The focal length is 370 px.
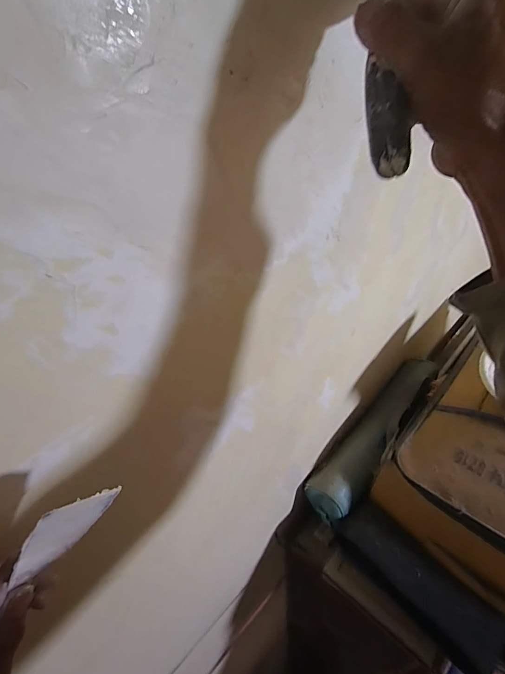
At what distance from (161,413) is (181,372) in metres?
0.042

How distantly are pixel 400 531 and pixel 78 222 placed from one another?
2.168 feet

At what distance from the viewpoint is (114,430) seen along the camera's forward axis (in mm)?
296

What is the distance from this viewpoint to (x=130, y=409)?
297 millimetres

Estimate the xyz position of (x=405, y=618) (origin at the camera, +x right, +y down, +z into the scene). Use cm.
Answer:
(24.1, 44.4, 57.7)

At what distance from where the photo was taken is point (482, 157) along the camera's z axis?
0.660ft

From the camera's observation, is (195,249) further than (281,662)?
No

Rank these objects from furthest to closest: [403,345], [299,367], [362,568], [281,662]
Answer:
[281,662] > [403,345] > [362,568] > [299,367]

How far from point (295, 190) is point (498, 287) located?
18.1 cm

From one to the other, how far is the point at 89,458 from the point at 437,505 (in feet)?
1.767

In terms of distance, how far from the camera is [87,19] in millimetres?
166

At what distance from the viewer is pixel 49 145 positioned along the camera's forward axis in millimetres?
176

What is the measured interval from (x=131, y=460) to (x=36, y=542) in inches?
5.03

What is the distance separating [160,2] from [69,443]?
27.4cm

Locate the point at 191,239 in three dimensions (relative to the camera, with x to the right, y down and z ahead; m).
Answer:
(-0.045, -0.070, 0.267)

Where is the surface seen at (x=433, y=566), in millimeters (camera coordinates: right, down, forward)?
(280, 355, 568)

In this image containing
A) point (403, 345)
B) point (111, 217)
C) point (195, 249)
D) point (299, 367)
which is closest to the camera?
point (111, 217)

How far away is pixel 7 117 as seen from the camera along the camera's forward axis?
0.159 metres

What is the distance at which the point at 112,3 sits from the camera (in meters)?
0.170

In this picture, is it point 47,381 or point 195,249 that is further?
point 195,249

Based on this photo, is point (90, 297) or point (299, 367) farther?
point (299, 367)

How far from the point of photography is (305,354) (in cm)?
48.7

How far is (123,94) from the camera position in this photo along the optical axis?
7.52 inches
